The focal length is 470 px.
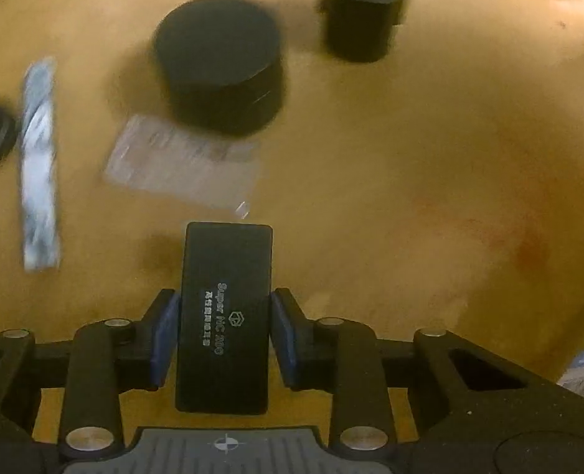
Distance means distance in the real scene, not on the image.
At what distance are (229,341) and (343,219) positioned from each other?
0.260 feet

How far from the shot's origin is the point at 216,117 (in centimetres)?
19.3

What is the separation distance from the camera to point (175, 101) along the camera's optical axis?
7.56 inches

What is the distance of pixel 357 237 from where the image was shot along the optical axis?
19.7 centimetres

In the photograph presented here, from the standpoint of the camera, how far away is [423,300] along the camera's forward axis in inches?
7.40

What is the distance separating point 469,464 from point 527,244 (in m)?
0.163

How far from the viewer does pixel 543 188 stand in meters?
0.206

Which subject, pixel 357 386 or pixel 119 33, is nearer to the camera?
pixel 357 386

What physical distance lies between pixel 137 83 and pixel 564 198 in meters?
0.229

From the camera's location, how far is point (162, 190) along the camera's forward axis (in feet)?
0.650

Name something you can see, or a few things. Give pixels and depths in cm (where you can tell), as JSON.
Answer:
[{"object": "flat black rectangular case", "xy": [227, 279], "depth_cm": 15.2}, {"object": "clear plastic blister", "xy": [180, 167]}, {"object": "slim patterned stick", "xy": [40, 161], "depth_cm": 19.7}, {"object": "round wooden table", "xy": [448, 155], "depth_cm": 21.1}, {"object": "black round container", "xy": [218, 61], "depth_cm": 17.7}]

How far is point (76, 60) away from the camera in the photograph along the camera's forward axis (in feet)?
0.753

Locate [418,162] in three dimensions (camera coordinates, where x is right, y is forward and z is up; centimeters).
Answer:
(5.9, 20.9, 3.4)

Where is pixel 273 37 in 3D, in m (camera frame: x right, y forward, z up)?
(-0.006, 0.181, 0.083)

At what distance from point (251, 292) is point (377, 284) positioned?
0.062m

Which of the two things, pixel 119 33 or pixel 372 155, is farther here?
pixel 119 33

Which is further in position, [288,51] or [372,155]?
[288,51]

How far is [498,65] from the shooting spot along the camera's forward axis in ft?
0.758
